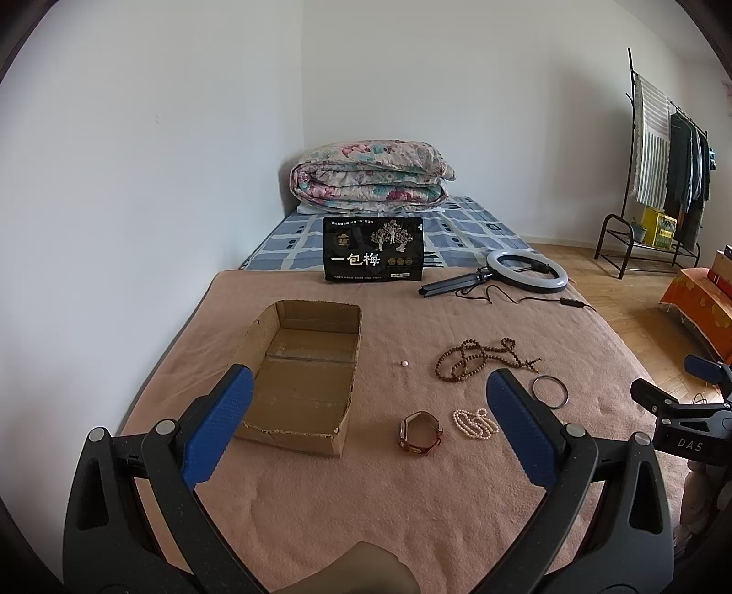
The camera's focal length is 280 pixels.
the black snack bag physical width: 14.9 centimeters
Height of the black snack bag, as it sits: 13.1 centimeters
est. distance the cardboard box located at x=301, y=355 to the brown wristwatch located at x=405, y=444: 22.9 centimeters
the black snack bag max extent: 23.5 centimeters
